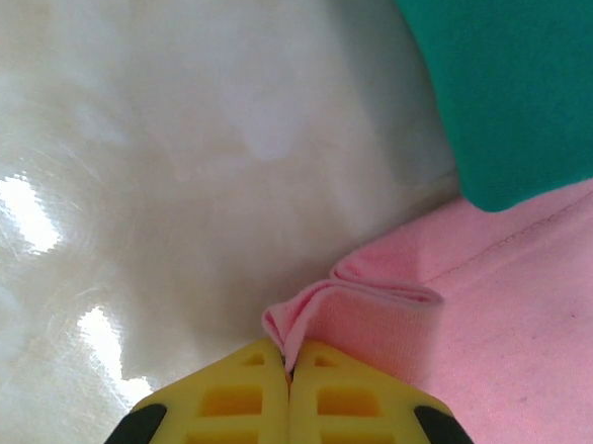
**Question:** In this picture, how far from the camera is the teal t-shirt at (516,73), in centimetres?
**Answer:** 6.7

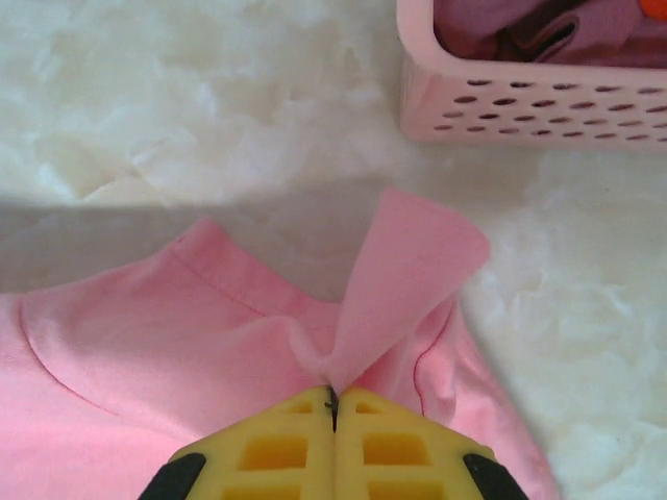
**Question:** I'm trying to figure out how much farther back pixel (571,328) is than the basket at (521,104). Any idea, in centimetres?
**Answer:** 4.5

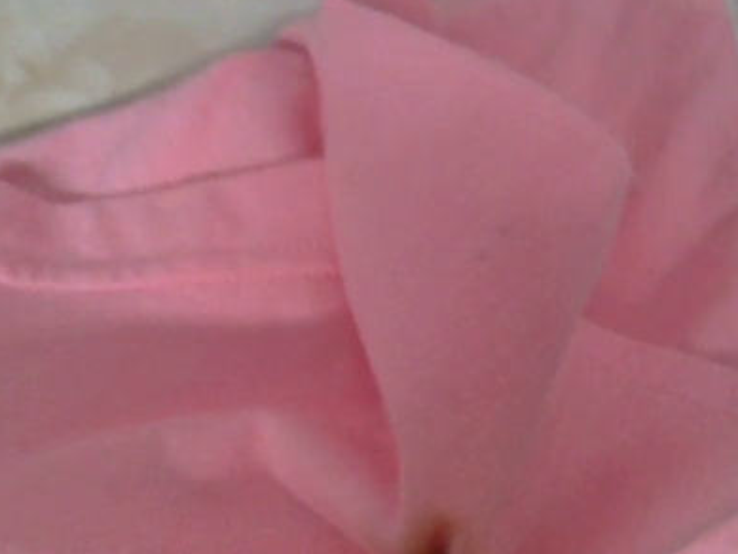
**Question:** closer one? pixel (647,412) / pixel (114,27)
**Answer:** pixel (647,412)

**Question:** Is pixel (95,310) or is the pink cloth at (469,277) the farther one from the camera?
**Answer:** pixel (95,310)

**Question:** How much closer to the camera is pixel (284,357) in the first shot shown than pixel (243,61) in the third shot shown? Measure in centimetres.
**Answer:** 10.8

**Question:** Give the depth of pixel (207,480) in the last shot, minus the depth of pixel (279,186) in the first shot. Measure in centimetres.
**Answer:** 6.9

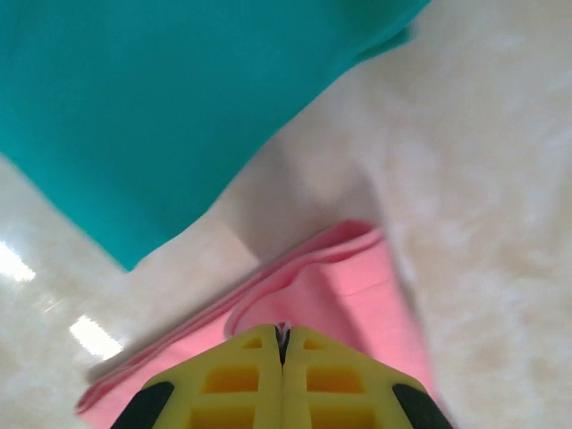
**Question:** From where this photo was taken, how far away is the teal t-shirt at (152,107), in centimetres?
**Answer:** 10.0

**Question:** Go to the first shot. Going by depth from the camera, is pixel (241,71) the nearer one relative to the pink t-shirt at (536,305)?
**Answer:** Yes

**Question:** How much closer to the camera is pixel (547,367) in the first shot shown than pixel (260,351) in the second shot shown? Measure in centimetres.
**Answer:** 4.4

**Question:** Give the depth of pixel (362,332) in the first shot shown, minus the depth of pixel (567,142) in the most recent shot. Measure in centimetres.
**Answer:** -8.5

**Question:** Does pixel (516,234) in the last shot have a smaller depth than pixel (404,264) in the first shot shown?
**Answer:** No

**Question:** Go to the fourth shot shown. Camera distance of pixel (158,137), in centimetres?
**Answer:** 10.1

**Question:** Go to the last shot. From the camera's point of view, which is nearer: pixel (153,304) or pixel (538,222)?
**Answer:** pixel (153,304)

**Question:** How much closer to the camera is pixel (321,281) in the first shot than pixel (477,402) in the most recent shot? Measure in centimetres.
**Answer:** 11.1

